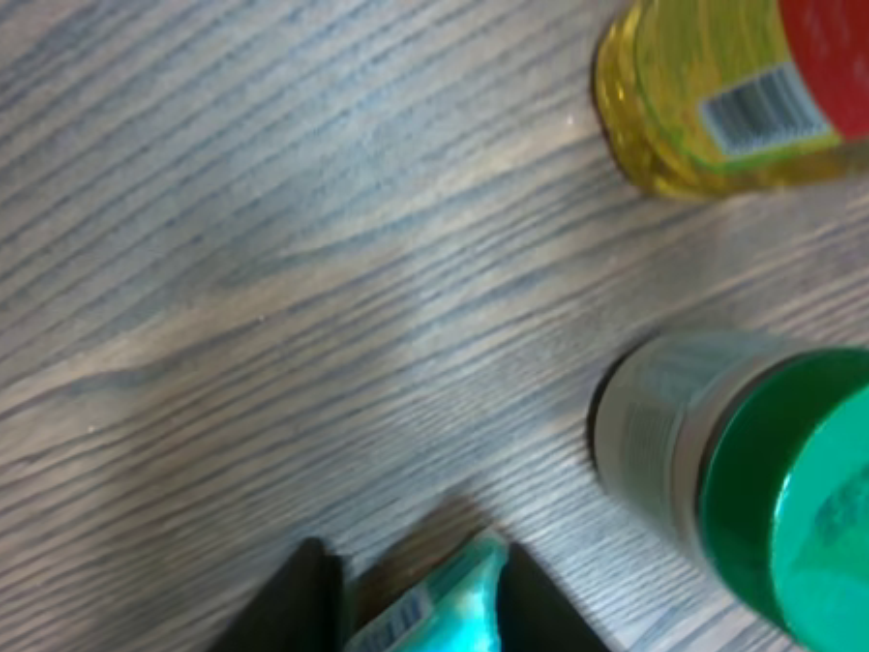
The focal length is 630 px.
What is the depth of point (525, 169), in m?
0.19
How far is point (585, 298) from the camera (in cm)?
19.5
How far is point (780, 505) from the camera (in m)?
0.12
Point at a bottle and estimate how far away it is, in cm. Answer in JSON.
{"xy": [819, 463], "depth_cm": 11.8}
